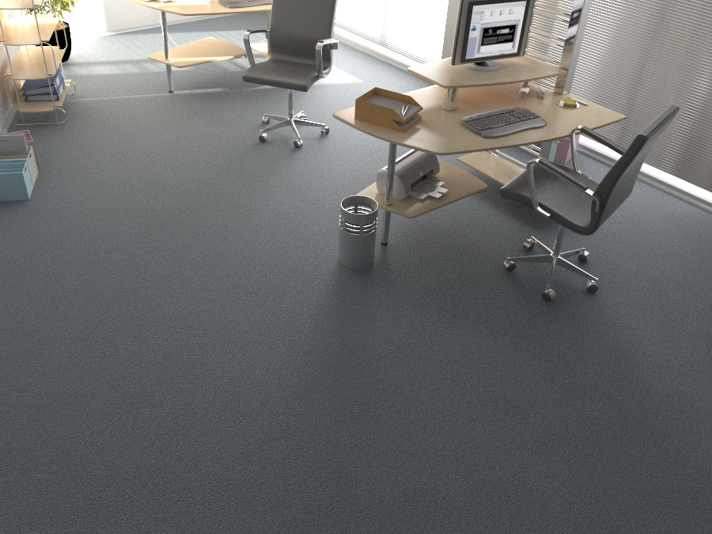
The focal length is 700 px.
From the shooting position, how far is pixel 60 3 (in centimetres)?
606

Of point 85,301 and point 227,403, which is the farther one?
point 85,301

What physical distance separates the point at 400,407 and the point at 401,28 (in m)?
4.53

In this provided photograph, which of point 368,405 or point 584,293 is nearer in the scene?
point 368,405

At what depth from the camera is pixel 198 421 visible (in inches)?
119

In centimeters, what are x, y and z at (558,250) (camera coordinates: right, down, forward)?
(114, -9, 396)

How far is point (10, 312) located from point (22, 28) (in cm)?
270

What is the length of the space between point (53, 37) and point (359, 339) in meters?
4.47

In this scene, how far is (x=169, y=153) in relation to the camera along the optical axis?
5.03m

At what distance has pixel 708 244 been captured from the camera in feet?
14.5

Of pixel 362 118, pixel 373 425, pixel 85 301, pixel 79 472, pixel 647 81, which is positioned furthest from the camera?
pixel 647 81

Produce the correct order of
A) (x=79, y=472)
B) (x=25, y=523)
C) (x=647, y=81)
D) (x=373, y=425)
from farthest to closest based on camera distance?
(x=647, y=81) > (x=373, y=425) > (x=79, y=472) > (x=25, y=523)

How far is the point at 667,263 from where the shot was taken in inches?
166

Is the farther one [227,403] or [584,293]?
[584,293]

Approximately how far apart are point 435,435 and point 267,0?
13.3ft

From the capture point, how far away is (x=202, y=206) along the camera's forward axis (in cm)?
446

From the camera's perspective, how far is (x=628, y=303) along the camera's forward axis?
12.7ft

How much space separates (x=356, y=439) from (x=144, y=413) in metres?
0.93

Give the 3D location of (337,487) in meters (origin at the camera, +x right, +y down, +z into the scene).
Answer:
(-0.07, 0.87, 2.79)

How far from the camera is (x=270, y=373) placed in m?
3.28

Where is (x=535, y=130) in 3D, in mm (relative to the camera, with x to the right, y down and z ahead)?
(1002, -762, 3907)

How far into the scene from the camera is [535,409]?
10.5ft

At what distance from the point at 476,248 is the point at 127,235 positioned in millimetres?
2085
